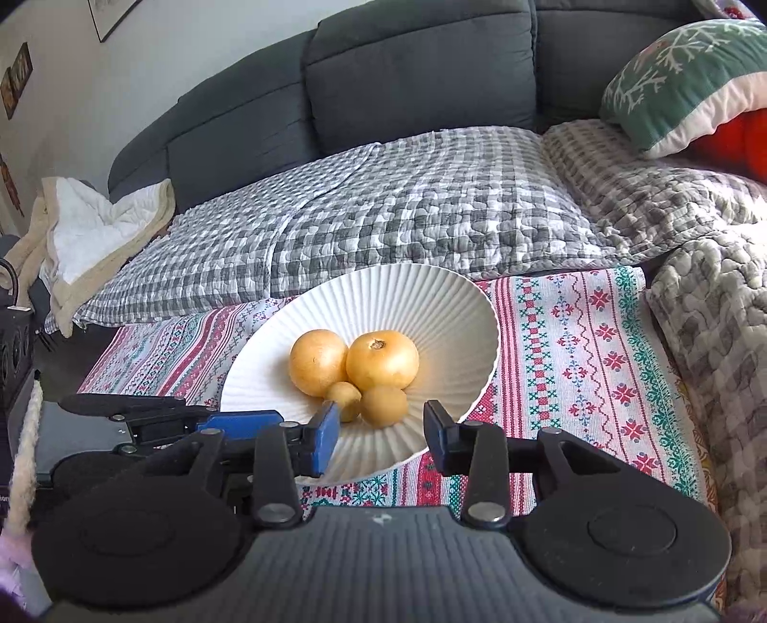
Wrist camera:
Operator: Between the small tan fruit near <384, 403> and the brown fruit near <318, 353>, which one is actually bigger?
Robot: the brown fruit
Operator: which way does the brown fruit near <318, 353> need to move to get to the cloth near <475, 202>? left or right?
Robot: right
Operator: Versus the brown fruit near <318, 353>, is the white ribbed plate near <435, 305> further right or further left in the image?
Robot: right
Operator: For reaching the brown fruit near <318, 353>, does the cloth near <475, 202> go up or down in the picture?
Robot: down
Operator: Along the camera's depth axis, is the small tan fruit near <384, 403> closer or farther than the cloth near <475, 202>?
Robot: closer
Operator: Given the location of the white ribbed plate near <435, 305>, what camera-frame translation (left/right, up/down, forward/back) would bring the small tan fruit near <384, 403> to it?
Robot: right: 4.1 cm; up: 6.3 cm; forward: 6.1 cm
